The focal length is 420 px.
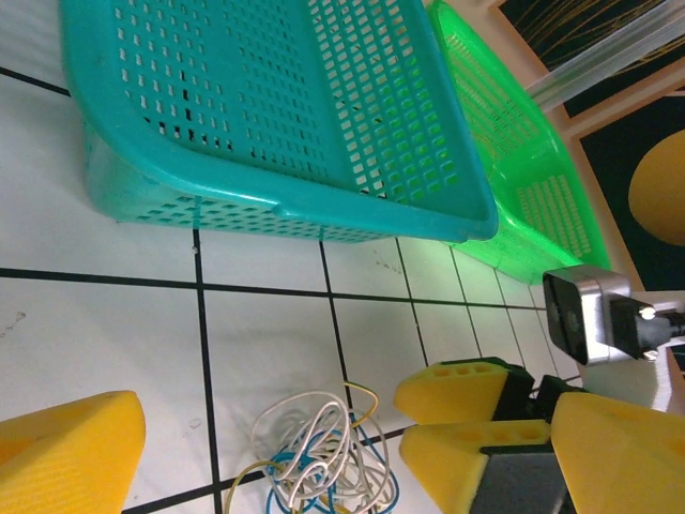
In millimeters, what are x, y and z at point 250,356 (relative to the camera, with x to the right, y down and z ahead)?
(-50, 54, 238)

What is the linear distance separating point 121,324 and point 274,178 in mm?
109

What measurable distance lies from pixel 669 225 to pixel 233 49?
660 mm

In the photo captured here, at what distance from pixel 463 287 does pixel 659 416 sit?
38.1 centimetres

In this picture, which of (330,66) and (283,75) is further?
(330,66)

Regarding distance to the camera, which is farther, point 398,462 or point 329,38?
point 329,38

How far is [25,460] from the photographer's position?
0.06 meters

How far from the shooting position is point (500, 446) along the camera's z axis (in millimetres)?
171

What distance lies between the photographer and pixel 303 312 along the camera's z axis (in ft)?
0.91

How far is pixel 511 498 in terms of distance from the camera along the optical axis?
167mm

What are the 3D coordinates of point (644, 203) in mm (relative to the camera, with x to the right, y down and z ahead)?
(473, -86, 651)

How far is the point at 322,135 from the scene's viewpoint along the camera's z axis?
1.171 ft

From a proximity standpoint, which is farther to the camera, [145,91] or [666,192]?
[666,192]

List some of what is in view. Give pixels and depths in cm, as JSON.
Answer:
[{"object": "teal basket", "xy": [267, 107], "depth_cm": 31.9}]

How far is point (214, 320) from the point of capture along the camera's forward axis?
9.03 inches

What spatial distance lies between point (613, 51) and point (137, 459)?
0.85 metres

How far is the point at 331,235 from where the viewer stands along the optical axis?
28.3cm

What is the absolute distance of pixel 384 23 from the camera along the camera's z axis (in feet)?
1.15
